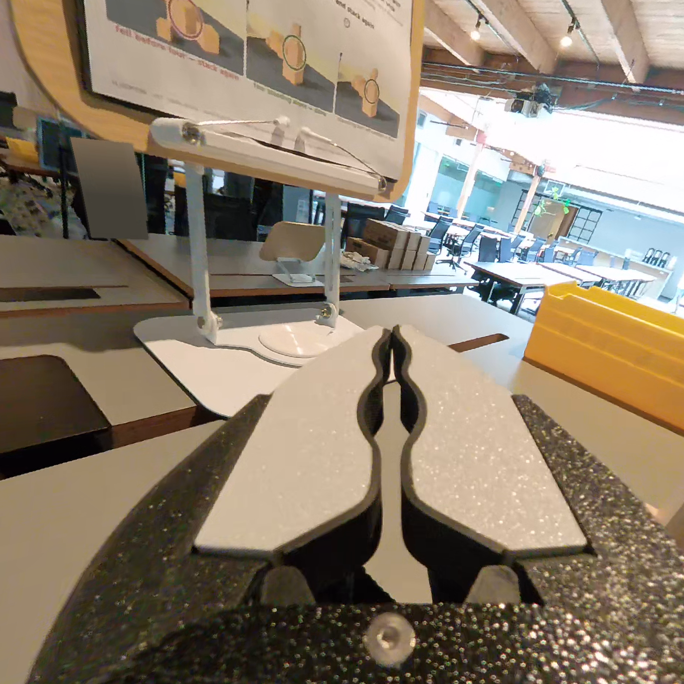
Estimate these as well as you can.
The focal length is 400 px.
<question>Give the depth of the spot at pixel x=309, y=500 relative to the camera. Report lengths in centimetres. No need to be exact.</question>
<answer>7 cm</answer>
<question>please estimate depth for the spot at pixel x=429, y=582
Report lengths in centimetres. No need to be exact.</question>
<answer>19 cm</answer>
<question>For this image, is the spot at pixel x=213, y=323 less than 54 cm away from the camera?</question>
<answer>Yes</answer>
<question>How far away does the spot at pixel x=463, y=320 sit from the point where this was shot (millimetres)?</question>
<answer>632 mm</answer>
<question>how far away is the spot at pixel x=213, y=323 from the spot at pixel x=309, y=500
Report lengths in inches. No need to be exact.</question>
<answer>12 in</answer>
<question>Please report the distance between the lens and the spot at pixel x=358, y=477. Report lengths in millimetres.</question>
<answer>75 mm</answer>
